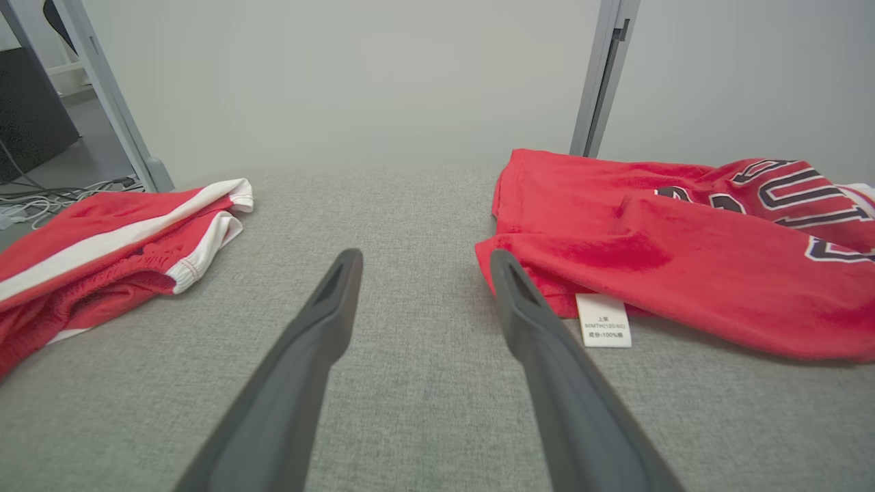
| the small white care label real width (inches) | 1 |
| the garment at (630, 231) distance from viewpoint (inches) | 9 |
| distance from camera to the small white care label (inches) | 7 |
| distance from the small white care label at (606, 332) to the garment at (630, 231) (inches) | 3 |
